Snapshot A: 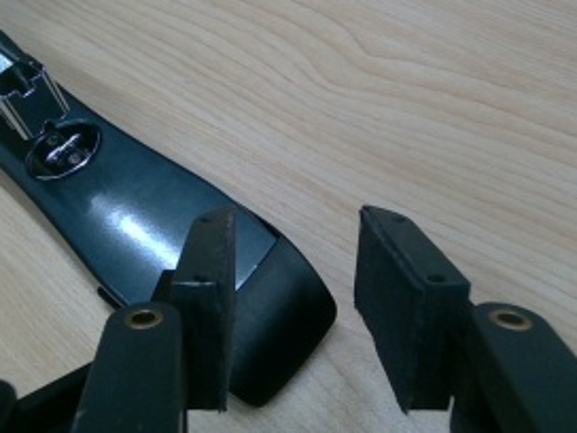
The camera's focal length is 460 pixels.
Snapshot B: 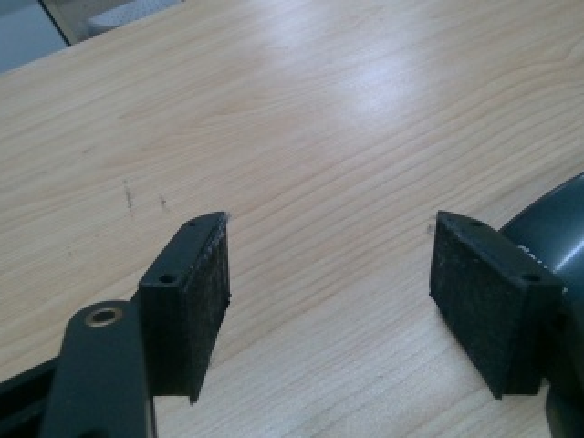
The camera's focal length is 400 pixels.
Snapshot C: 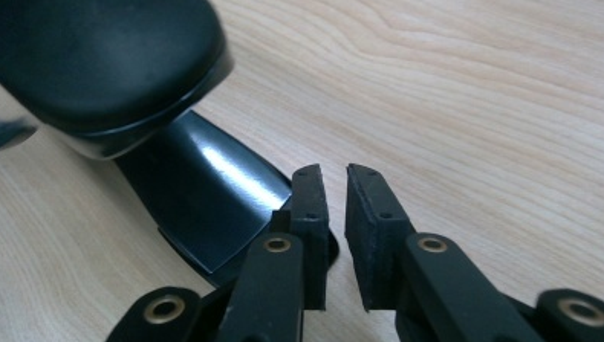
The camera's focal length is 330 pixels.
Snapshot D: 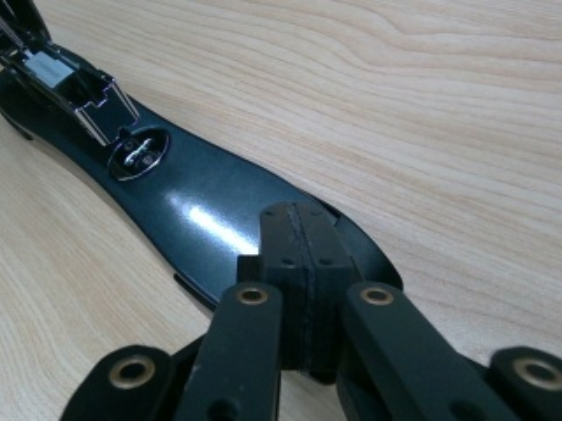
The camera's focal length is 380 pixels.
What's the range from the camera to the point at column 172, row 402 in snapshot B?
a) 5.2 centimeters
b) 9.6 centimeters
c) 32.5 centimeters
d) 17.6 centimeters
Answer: d
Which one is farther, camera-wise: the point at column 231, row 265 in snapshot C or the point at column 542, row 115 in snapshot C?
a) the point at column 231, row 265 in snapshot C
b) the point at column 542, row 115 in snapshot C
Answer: b
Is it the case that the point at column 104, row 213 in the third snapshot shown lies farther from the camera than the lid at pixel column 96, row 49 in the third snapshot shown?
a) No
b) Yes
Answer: b
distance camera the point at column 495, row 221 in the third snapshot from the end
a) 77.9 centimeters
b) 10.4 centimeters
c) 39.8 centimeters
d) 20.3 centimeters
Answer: d
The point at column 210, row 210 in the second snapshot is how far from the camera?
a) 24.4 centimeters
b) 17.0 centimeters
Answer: a
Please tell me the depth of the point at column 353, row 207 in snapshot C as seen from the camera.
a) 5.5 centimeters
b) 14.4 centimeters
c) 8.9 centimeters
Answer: c
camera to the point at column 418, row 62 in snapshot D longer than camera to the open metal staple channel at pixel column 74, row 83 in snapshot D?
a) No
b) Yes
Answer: b
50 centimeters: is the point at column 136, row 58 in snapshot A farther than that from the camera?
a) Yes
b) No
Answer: b
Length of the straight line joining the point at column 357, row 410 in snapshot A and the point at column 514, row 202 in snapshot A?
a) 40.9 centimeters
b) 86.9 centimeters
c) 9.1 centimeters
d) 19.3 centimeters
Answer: c
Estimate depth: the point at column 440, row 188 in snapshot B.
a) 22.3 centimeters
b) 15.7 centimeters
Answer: a
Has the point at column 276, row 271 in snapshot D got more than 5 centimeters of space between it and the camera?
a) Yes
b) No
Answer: a
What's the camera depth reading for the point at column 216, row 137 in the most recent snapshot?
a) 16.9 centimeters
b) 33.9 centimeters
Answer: a
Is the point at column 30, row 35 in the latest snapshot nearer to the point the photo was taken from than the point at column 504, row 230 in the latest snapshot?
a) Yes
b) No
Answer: b
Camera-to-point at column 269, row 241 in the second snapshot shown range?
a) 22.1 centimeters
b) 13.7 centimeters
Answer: a
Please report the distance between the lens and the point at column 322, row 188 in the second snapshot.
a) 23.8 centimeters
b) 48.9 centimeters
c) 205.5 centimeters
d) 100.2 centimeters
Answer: a
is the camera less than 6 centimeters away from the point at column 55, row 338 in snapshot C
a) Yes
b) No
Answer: b
